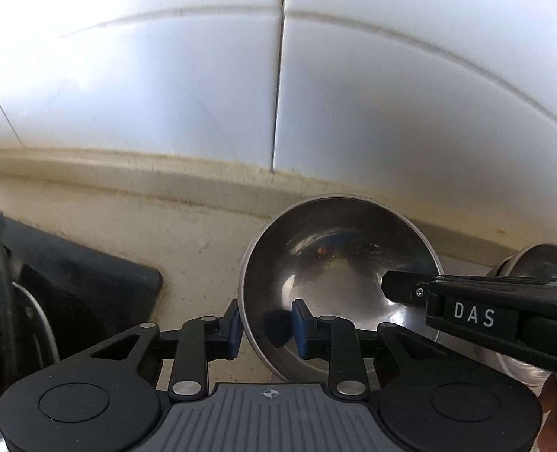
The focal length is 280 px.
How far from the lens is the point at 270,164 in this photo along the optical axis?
0.694 feet

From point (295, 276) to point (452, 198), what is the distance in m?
0.15

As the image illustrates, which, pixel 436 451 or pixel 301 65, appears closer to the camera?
pixel 436 451

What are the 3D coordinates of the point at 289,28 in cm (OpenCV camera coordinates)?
(0.6, -10.6, 12.1)

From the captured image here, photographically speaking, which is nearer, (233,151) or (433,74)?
(433,74)

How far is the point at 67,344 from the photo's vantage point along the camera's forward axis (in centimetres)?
15.8

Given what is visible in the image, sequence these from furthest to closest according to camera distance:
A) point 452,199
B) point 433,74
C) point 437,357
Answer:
point 452,199, point 433,74, point 437,357

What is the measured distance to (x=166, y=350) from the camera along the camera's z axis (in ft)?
0.28

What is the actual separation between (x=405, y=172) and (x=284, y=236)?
11.0cm

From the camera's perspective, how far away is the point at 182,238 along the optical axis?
223mm

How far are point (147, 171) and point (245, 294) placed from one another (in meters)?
0.15

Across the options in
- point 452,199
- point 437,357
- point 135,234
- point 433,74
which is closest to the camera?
point 437,357

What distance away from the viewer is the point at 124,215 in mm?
232

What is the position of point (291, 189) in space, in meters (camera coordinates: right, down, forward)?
(0.010, -0.028, 0.212)

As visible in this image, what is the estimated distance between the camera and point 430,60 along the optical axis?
0.379 feet

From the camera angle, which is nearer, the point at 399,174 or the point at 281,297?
the point at 281,297

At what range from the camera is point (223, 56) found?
0.14 metres

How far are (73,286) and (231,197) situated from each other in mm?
158

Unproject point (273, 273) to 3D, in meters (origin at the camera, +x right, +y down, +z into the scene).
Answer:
(-0.003, 0.025, 0.146)

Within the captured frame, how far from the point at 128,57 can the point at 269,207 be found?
161 millimetres

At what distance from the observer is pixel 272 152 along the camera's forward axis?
0.20 m

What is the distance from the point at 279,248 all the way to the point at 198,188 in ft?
0.36

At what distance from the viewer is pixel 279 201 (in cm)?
22.1
